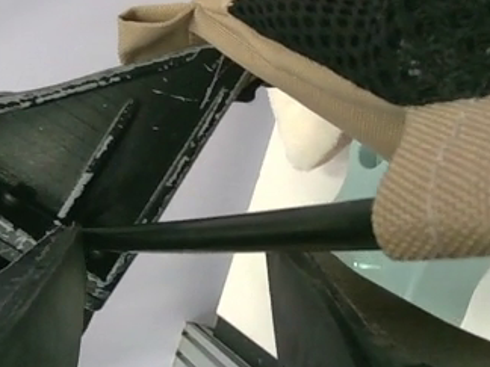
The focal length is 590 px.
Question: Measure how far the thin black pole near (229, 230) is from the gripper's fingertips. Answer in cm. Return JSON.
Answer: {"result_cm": 4.5}

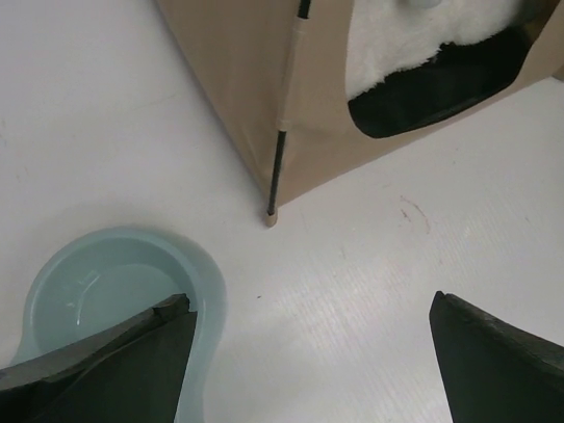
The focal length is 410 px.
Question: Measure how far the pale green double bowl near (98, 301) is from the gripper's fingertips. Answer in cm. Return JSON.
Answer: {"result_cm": 27.8}

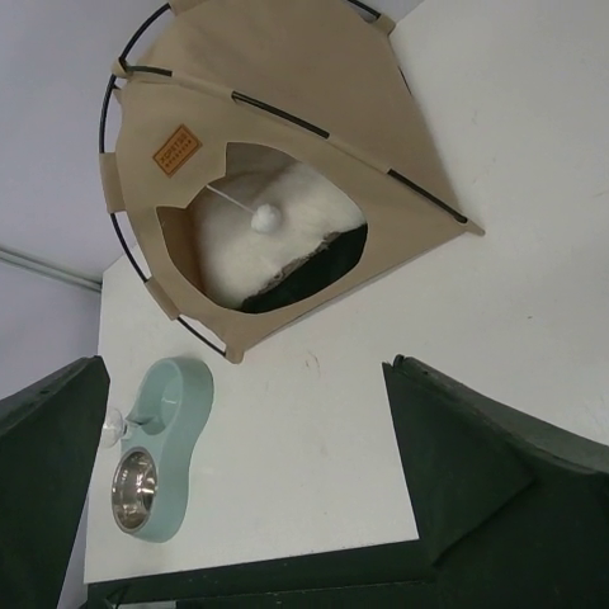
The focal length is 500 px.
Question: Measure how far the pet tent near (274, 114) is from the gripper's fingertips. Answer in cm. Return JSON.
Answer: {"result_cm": 40.1}

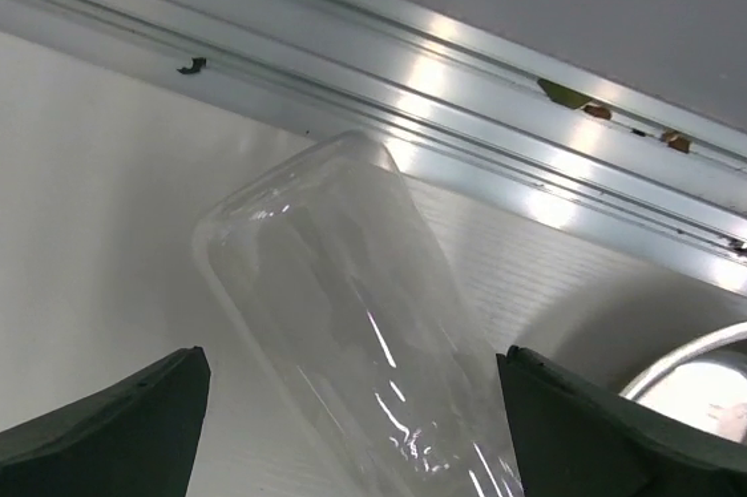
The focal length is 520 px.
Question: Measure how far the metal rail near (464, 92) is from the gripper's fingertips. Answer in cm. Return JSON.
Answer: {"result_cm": 11.1}

